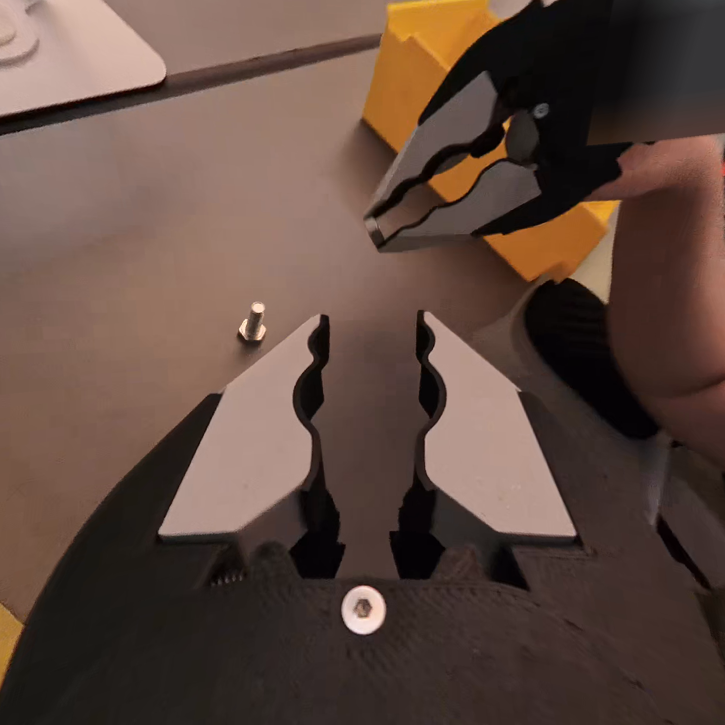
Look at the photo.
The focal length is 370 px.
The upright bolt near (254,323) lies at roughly 245 millimetres from the camera.
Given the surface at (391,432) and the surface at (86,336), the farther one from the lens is the surface at (391,432).
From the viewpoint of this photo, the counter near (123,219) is 266 millimetres away.
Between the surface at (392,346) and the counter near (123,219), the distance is 216 millimetres.
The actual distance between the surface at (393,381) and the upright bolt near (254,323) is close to 116 millimetres.
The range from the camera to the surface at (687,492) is 522 millimetres.
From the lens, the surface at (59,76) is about 287 millimetres away.
